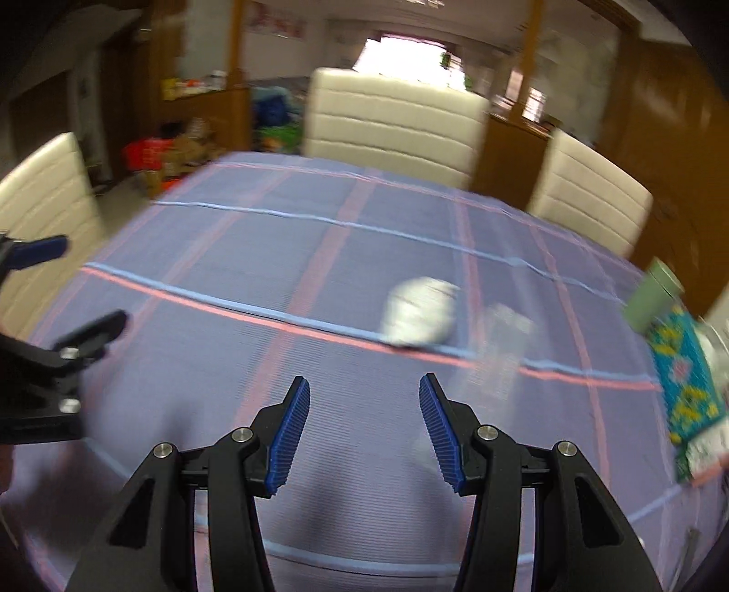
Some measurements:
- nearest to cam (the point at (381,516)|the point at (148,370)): The point at (381,516)
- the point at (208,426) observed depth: 6.2 inches
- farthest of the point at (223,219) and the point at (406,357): The point at (223,219)
